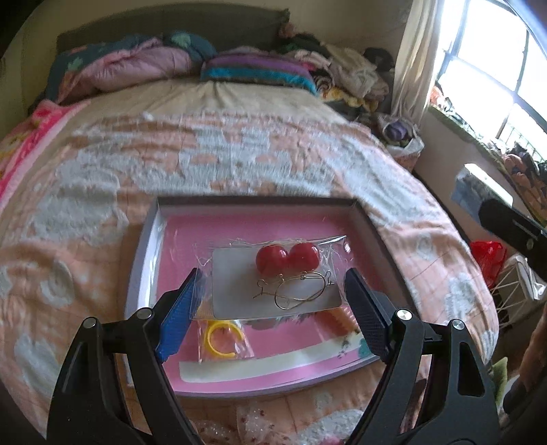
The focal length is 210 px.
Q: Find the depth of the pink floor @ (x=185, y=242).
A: 24.6 cm.
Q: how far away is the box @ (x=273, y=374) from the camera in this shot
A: 15.9 cm.
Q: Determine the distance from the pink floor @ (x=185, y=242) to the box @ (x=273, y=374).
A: 18.3 cm.
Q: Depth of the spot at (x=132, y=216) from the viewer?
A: 25.1 cm.
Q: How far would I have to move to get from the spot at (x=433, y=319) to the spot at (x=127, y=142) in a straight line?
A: 66.1 cm.
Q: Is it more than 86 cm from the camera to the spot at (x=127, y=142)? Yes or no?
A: No.
